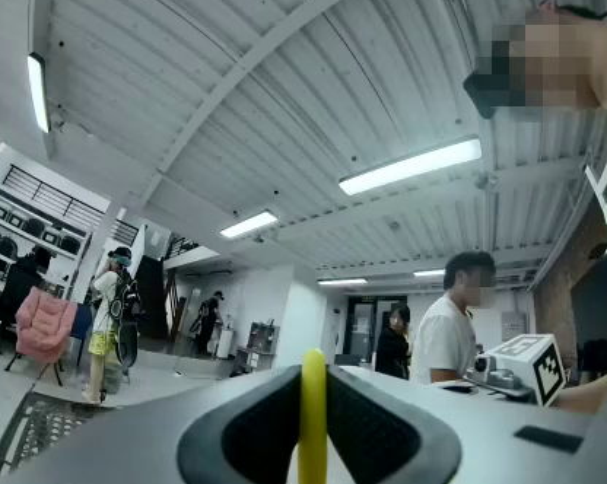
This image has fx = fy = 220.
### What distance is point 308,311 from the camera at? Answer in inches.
200.8

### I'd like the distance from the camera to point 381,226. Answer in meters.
3.149

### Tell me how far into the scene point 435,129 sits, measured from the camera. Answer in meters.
1.609

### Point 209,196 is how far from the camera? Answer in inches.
125.7

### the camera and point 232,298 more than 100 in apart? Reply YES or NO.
YES

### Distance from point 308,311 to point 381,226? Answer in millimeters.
2915

